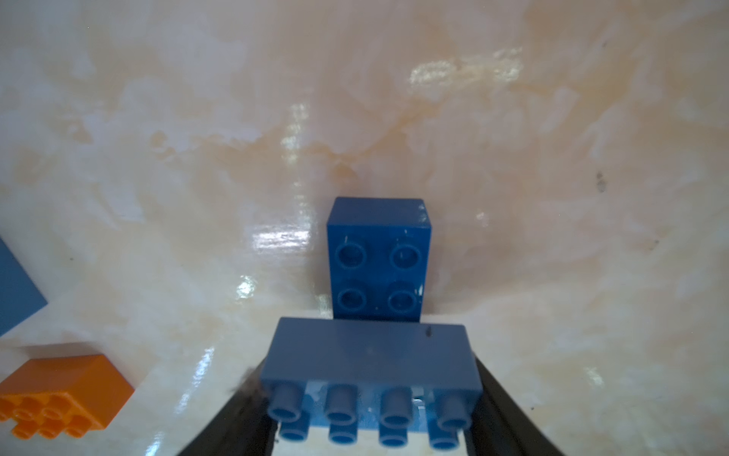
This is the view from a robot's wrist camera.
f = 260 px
(1) For this photo, is the spot at pixel 221,429 or the spot at pixel 217,341 closer to the camera?
Solution: spot at pixel 221,429
(2) In three-dimensional space, how far apart are the spot at pixel 331,56 and the spot at pixel 137,178 in centimeters? Number only.
Solution: 7.5
(3) Depth of the spot at pixel 331,56 from the viewer in centimeters? Number only.
Solution: 7.0
